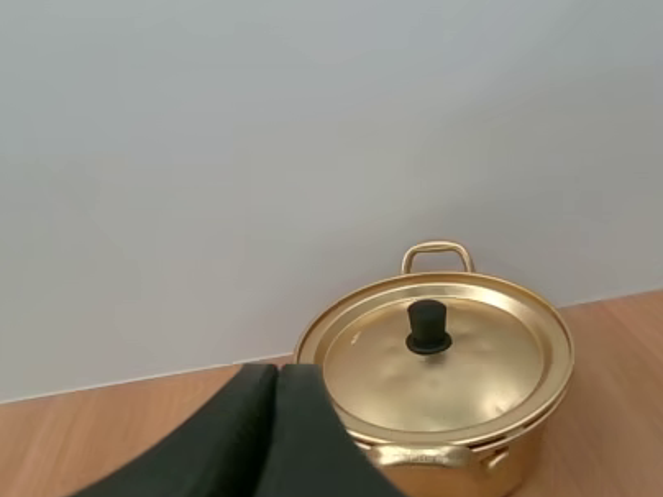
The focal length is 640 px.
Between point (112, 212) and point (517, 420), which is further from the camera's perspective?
point (112, 212)

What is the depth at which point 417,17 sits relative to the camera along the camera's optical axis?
41.6cm

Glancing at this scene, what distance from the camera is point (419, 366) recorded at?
1.222 ft

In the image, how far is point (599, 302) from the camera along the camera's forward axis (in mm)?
527

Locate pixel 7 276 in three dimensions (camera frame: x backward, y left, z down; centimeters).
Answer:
(-48.0, 24.1, 2.1)

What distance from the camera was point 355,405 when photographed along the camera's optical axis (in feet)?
1.17

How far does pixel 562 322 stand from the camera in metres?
0.39

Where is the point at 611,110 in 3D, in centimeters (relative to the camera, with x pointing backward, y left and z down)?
(-46.0, -20.6, -10.1)

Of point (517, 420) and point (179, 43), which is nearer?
point (517, 420)

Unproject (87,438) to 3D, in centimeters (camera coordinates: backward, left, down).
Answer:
(-47.4, 17.8, 13.9)

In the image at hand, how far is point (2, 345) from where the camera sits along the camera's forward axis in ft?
1.67

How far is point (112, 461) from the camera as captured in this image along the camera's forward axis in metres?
0.45

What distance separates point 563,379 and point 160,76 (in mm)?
312

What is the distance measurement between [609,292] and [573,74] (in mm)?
197

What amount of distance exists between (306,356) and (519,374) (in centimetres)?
12.9

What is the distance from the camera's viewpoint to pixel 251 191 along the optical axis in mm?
466

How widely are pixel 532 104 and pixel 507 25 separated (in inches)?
2.38

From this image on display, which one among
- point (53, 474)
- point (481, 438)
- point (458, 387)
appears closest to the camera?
point (481, 438)

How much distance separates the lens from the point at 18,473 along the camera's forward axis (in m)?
0.45

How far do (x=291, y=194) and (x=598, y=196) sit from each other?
23.9 centimetres

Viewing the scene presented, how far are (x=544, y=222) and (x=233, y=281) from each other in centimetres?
24.8

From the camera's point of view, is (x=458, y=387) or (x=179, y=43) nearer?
(x=458, y=387)

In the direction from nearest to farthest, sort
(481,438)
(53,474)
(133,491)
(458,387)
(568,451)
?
(133,491)
(481,438)
(458,387)
(568,451)
(53,474)
